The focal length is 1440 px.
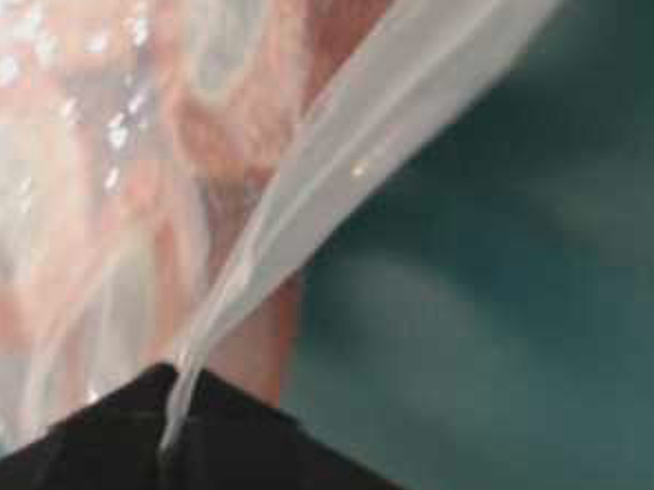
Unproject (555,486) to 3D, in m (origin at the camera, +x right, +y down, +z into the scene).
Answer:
(0.035, 0.037, 0.223)

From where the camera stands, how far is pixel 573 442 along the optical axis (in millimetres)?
220

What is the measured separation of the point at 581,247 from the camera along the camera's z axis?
0.216 metres

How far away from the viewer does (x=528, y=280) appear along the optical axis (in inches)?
8.78

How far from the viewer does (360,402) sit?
248mm

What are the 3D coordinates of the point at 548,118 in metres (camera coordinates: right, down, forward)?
(0.032, -0.018, 0.218)

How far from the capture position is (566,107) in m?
0.216

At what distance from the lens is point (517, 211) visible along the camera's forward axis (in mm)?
223

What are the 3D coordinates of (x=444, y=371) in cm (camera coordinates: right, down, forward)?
(1.9, 2.1, 23.5)

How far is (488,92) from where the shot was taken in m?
0.223

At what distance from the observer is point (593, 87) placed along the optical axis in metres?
0.212

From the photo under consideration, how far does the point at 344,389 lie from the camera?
0.250m
